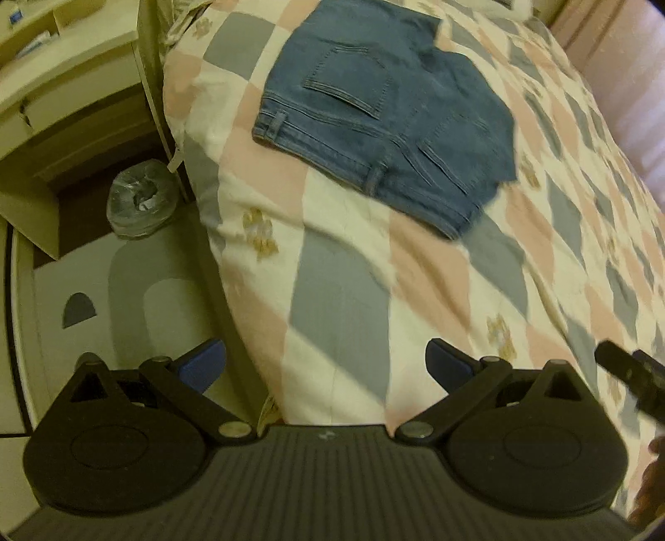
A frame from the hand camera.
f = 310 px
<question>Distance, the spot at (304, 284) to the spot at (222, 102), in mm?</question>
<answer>319</answer>
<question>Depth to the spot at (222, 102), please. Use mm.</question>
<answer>425</answer>
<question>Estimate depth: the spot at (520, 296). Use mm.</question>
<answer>414</answer>
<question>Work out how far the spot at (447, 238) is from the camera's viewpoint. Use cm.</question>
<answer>42</answer>
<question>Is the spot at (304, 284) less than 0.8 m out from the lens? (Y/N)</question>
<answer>Y.</answer>
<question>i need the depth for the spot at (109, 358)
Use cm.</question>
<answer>78</answer>
